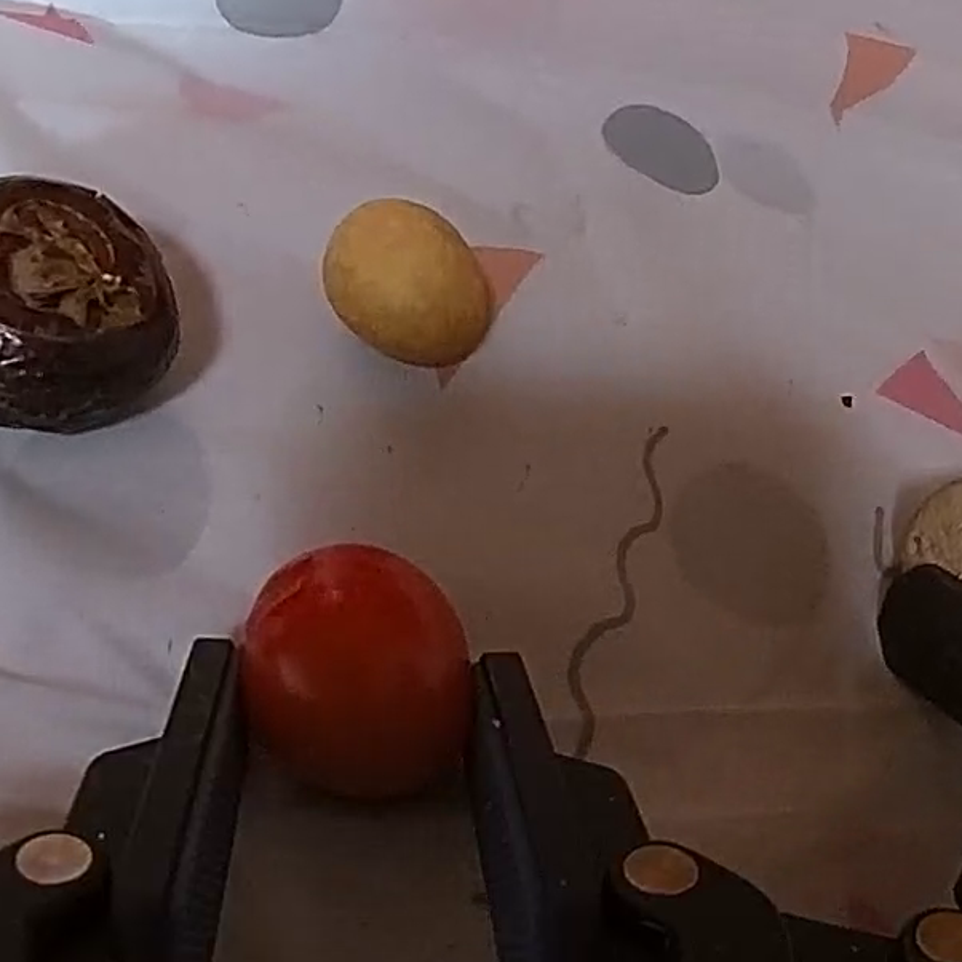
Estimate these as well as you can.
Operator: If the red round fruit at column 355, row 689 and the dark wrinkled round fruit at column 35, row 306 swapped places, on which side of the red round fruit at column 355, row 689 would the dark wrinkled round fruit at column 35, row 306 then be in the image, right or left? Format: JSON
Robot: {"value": "right"}
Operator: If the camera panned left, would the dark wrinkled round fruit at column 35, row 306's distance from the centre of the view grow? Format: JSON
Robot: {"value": "no"}
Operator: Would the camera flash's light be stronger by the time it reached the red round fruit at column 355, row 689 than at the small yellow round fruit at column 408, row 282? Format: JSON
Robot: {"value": "yes"}
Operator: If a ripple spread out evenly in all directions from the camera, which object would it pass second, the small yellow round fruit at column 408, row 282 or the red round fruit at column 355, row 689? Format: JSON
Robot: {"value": "the small yellow round fruit"}
